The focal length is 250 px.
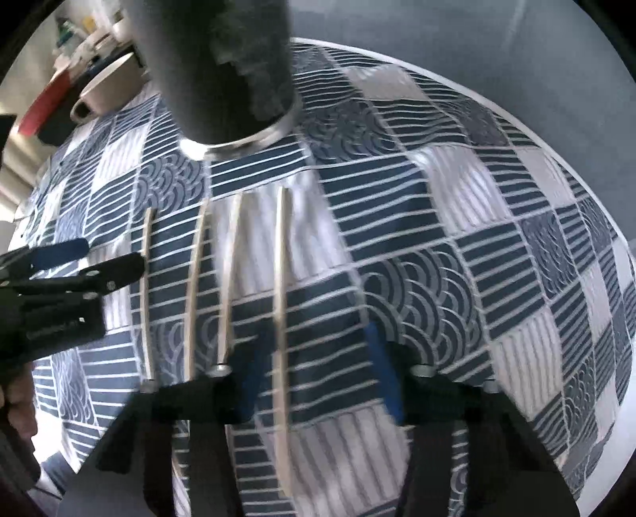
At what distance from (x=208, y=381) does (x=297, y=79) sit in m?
0.27

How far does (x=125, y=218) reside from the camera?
15.7 centimetres

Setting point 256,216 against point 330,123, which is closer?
point 256,216

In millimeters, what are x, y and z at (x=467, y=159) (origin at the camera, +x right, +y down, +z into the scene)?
(129, -91, 167)

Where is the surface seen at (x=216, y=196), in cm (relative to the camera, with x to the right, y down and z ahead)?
(-7.1, -4.8, 15.8)

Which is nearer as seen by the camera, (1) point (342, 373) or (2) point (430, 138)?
(1) point (342, 373)

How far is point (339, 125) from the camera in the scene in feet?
0.58

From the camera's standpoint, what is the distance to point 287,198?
15.5cm

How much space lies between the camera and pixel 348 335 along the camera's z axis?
0.13m

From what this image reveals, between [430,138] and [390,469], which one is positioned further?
[430,138]

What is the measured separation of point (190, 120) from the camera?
5.46 inches

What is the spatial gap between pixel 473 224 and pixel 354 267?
97 millimetres

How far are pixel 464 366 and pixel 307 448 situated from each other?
104mm

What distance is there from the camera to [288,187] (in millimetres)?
158

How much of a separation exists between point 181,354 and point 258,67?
0.600 feet

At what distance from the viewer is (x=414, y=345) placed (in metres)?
0.12

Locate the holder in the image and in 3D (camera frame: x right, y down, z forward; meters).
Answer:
[222, 71], at (-0.056, -0.114, 0.103)

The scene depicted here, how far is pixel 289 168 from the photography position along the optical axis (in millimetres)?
163
